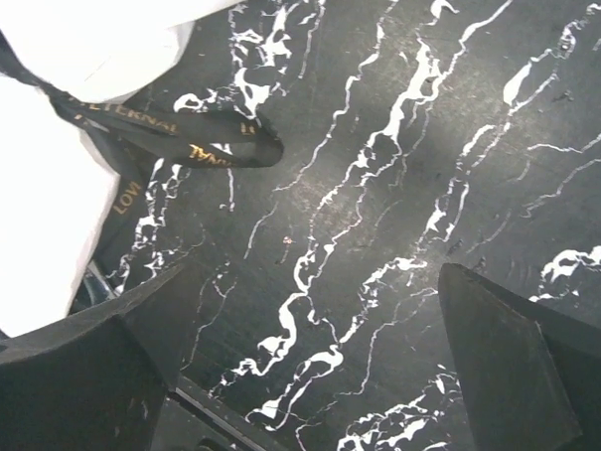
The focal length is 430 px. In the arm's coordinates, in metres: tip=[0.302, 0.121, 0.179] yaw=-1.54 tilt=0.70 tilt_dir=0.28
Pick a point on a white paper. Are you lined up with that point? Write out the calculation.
White paper: at (32, 180)
Where the gripper would land if lowered vertically: (365, 198)
Offset right in the picture ≈ -0.231 m
Offset up in the picture ≈ 0.015 m
Picture right, in the arm's axes = (cos(yaw), sin(yaw)) = (cos(-1.54), sin(-1.54)) = (0.031, -1.000)
Picture up, in the arm's axes = (-sin(yaw), cos(yaw)) = (1.000, 0.031)
Move = offset right × picture right + offset up × picture up = -0.231 × (0.031, -1.000) + 0.015 × (1.000, 0.031) = (0.008, 0.231) m
New position = tip + move = (0.302, 0.121) + (0.008, 0.231) = (0.310, 0.352) m
Length of the move = √(0.008² + 0.231²) = 0.231 m
Lined up (within 0.02 m)? 0.231 ≥ 0.02, so no
